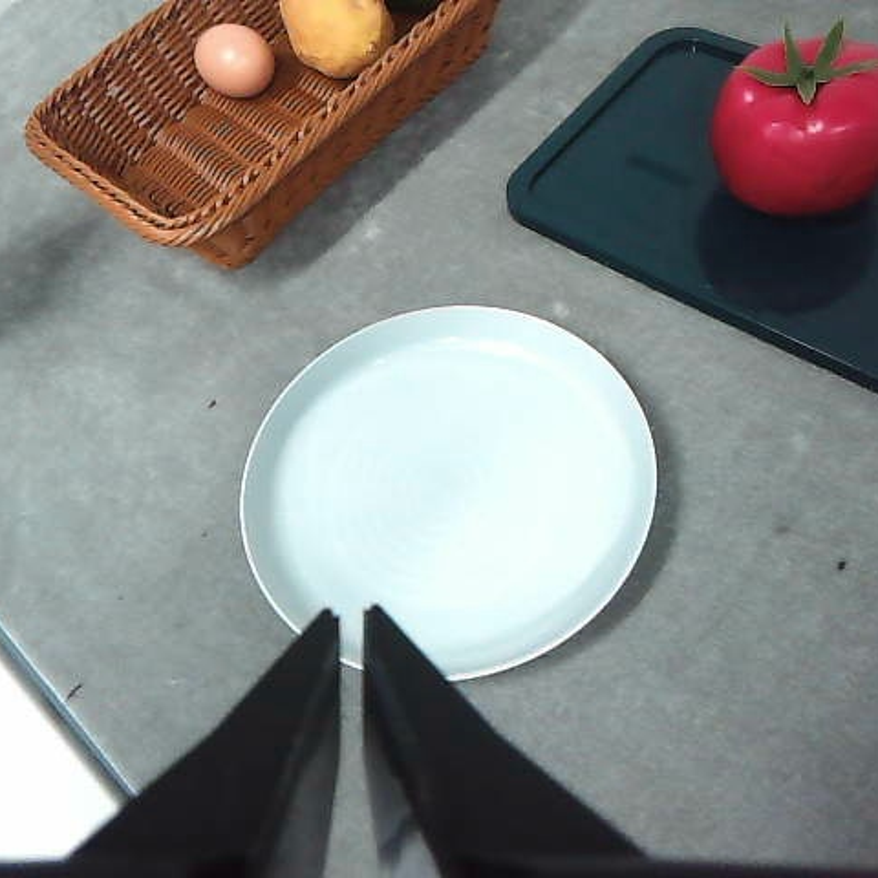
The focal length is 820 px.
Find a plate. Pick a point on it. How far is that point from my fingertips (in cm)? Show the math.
Where the fingertips would meet: at (353, 634), depth ≈ 12.3 cm
Plate: at (452, 485), depth ≈ 37.9 cm
Ahead = object depth - fingertip depth = 37.9 - 12.3 = 25.6 cm
Right of the fingertips ≈ 4.7 cm
Down from the fingertips ≈ -0.7 cm
Total distance = sqrt(ahead^2 + right^2 + down^2) = sqrt(25.6^2 + 4.7^2 + (-0.7)^2) = 26.0 cm
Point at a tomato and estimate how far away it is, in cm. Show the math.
Position in the image: (811, 127)
Edge pixels: (801, 39), (825, 211)
Span in pixels = sqrt((825 - 801)^2 + (211 - 39)^2) = 174 px
Physical span ≈ 7.7 cm
Depth = focal length * physical span / span in pixels = 820 * 7.7 / 174 = 36.3 cm
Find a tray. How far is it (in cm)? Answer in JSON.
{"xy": [644, 182], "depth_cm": 43.6}
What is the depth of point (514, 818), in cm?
7.1
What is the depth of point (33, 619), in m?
0.41
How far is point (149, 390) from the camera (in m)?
0.47
